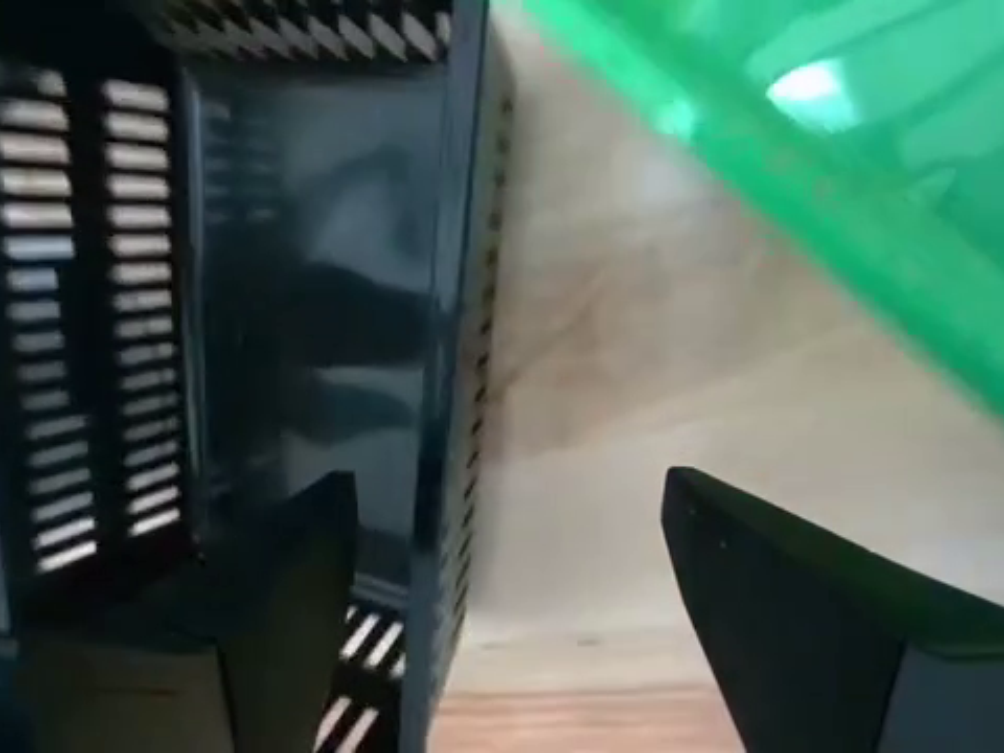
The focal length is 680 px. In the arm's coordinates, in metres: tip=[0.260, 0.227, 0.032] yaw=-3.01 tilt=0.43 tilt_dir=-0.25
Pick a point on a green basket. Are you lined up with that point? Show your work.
Green basket: at (858, 191)
Going straight down, the gripper lands at: (565, 438)
Offset right in the image ~ 0.050 m
Offset up in the image ~ 0.049 m
Image right, in the arm's axes = (cos(yaw), sin(yaw)) = (cos(-3.01), sin(-3.01)) = (-0.991, -0.131)
Image up, in the arm's axes = (-sin(yaw), cos(yaw)) = (0.131, -0.991)
Move = offset right * image right + offset up * image up = 0.050 * (-0.991, -0.131) + 0.049 * (0.131, -0.991) = (-0.043, -0.055) m
Goal = tip + move = (0.260, 0.227) + (-0.043, -0.055) = (0.217, 0.172) m
Distance to move = sqrt((-0.043)**2 + (-0.055)**2) = 0.070 m
Lined up (within 0.02 m)? 0.070 >= 0.02, so no
